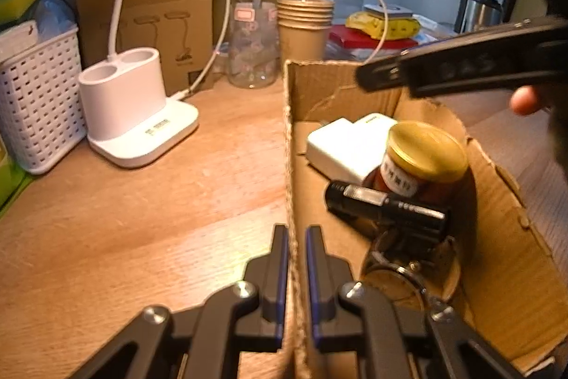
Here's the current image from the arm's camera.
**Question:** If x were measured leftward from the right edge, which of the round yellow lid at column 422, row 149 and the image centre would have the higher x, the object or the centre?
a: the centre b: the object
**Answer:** a

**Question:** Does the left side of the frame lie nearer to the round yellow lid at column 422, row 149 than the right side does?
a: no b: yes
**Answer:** a

